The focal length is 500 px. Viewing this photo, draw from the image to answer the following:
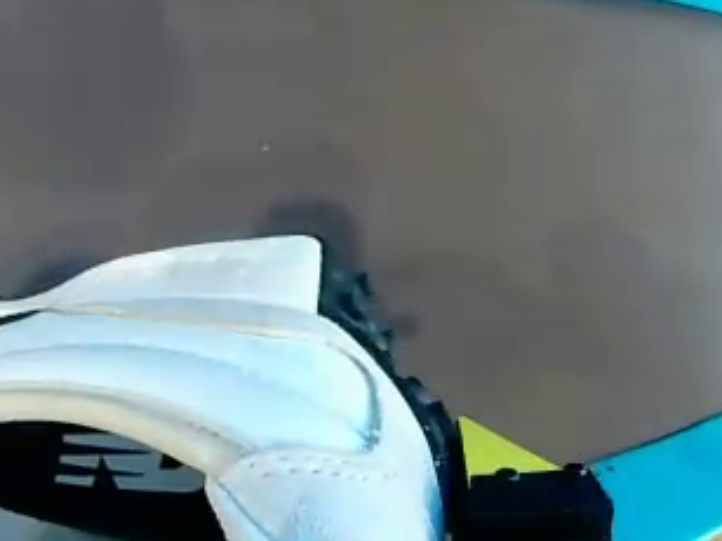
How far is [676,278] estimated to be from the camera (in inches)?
14.34

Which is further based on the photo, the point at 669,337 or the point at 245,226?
the point at 669,337

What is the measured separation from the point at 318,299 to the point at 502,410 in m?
0.289

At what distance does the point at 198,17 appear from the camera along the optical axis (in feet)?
0.979

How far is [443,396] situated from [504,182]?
16.2 centimetres

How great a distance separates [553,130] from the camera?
334 millimetres

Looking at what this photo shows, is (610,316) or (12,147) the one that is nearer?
(12,147)

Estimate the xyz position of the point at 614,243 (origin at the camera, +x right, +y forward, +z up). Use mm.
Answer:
(198, 353, 20)

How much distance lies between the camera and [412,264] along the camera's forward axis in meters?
0.338

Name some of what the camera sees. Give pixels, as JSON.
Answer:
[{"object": "white shoe", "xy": [226, 438]}]

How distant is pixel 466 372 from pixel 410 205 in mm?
129

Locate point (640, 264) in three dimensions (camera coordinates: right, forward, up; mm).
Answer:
(227, 358, 2)

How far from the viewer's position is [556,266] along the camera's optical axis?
0.350 meters

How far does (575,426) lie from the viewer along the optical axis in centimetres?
37.3

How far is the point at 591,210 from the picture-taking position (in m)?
0.347

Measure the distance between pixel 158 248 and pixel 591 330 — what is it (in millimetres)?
329

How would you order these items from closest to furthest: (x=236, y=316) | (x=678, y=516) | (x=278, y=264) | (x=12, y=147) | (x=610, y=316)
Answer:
(x=236, y=316), (x=278, y=264), (x=678, y=516), (x=12, y=147), (x=610, y=316)

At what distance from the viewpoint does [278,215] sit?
32.4cm
